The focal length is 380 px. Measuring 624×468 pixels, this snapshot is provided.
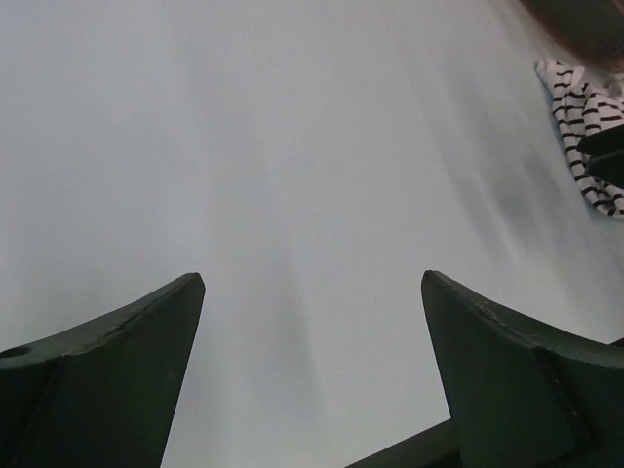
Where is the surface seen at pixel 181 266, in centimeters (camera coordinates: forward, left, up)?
(23.8, 8.3, -1.8)

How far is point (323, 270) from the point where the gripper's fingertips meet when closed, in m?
0.126

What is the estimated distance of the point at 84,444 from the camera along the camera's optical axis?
0.245 feet

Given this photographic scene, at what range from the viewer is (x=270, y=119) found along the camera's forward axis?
299mm

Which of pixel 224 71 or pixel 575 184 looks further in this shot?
pixel 575 184

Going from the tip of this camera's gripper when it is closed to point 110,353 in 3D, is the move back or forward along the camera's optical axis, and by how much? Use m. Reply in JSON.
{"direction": "back", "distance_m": 0.067}

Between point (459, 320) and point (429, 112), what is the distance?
0.308m

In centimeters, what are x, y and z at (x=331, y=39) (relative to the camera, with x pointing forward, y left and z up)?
(35.2, -1.7, 18.5)

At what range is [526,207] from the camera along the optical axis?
1.258ft

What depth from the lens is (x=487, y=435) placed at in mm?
94

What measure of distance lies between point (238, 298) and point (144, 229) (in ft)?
0.240

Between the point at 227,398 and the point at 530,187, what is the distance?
36.2 centimetres

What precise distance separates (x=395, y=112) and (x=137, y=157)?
22.8cm

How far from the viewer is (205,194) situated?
0.261m

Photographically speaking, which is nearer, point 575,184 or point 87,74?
point 87,74

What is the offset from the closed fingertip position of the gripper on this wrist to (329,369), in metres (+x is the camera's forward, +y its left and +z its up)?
(0.103, -0.013, -0.070)

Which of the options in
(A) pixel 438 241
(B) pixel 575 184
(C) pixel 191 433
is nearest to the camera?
(C) pixel 191 433

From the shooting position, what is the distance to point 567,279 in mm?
374

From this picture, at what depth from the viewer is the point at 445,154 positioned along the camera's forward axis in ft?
1.189

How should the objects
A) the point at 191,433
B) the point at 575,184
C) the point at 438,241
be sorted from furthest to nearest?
the point at 575,184
the point at 438,241
the point at 191,433

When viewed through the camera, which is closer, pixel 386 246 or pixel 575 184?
pixel 386 246

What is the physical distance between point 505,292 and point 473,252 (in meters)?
0.047

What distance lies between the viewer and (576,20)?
511mm

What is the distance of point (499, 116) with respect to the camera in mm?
414

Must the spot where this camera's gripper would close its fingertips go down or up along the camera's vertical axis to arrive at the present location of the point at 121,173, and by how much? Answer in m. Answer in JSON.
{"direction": "up", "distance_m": 0.059}

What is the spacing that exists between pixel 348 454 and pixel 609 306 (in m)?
0.326

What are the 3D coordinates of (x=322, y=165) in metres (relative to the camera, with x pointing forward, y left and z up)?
(0.303, -0.007, 0.058)
